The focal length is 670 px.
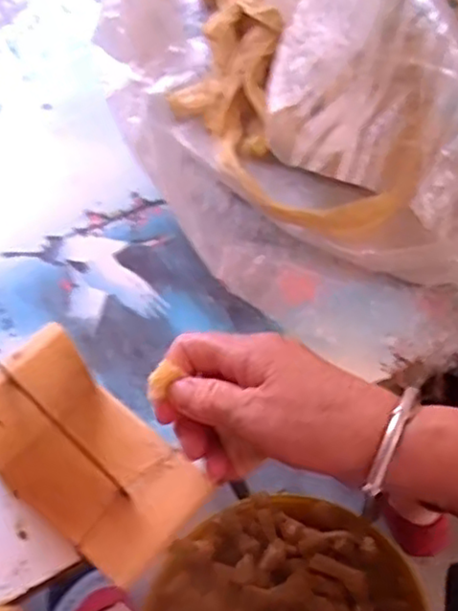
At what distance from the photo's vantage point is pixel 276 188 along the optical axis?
19.26 inches

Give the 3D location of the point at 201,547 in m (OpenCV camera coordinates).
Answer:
(-0.024, 0.213, 0.579)

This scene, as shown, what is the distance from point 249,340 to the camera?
1.110 ft

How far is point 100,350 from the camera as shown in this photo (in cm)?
43.5

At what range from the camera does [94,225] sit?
19.33 inches

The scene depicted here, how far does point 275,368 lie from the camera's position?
321mm

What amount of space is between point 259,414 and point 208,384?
0.116ft

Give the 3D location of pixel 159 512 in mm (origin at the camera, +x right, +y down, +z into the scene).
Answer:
(-37, 111, 356)

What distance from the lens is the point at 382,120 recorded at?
15.74 inches

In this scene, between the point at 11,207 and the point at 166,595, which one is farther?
the point at 166,595

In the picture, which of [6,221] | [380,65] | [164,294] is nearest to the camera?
[380,65]

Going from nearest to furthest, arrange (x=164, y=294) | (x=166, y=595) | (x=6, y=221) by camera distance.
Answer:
(x=164, y=294) < (x=6, y=221) < (x=166, y=595)

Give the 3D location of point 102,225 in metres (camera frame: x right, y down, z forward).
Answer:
(-0.088, -0.055, 0.490)

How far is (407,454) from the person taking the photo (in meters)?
0.29

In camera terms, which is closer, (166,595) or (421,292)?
(421,292)

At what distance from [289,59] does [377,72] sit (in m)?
0.07

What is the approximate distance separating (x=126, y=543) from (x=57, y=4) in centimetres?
48.7

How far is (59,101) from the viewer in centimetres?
56.3

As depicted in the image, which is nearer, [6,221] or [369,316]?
[369,316]

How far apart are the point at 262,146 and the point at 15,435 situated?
0.26 m

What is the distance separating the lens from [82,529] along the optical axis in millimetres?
356

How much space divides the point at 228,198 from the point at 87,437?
0.20 meters

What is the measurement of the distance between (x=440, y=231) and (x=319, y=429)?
14.9 centimetres
